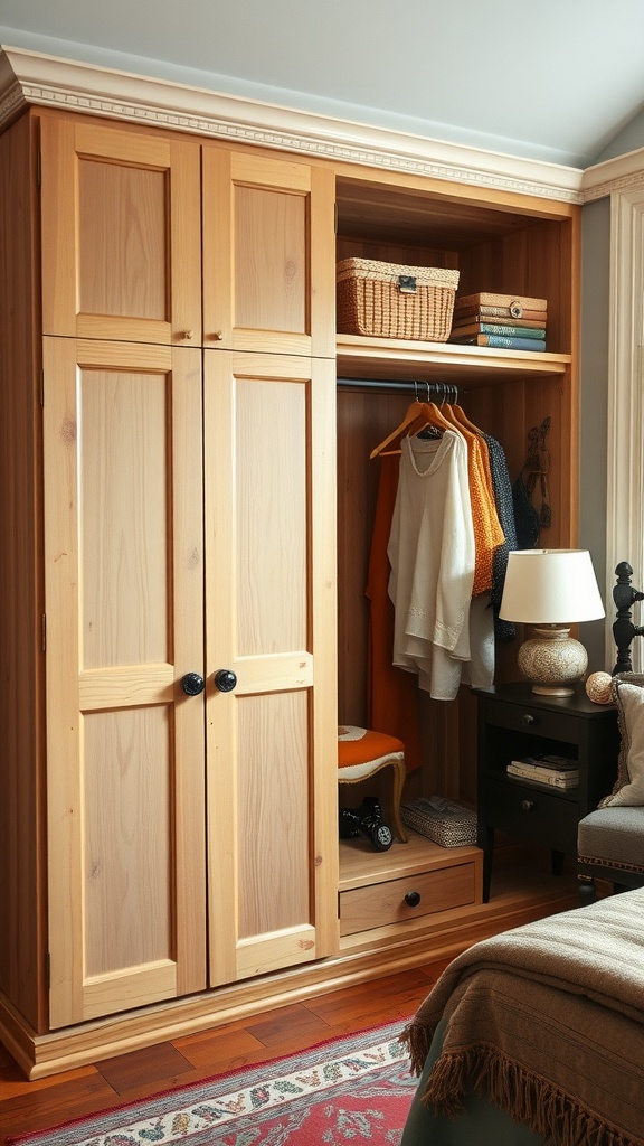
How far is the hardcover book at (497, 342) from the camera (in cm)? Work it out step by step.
Endpoints: (452, 339), (546, 348)
Physical span ≈ 30.4 cm
Apparent span = √((546 - 452)² + (348 - 339)²) = 94 px
Focal length ≈ 1060 px
Distance = focal length × physical span / apparent span = 1060 × 30.4 / 94 = 342.8 cm
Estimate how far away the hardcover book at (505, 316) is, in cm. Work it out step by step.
Endpoints: (453, 315), (547, 318)
Physical span ≈ 30.4 cm
Apparent span = √((547 - 453)² + (318 - 315)²) = 94 px
Distance = focal length × physical span / apparent span = 1060 × 30.4 / 94 = 342.8 cm
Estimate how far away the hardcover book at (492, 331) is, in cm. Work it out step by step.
Endpoints: (452, 330), (545, 331)
Physical span ≈ 30.4 cm
Apparent span = √((545 - 452)² + (331 - 330)²) = 93 px
Distance = focal length × physical span / apparent span = 1060 × 30.4 / 93 = 346.5 cm
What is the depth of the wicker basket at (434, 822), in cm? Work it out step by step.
Endpoints: (403, 821), (477, 821)
Physical span ≈ 24.9 cm
Apparent span = 477 - 403 = 74 px
Distance = focal length × physical span / apparent span = 1060 × 24.9 / 74 = 356.7 cm
